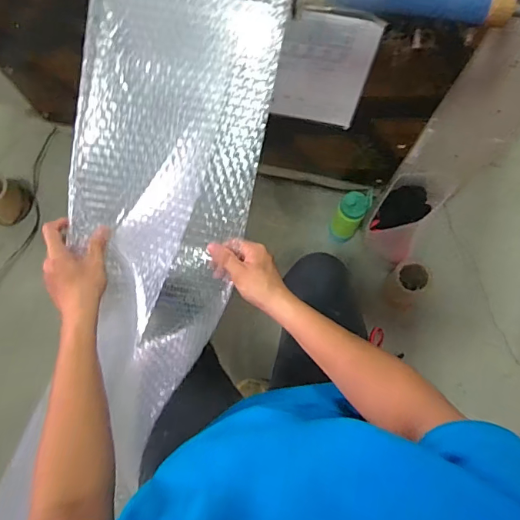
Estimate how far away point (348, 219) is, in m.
1.171
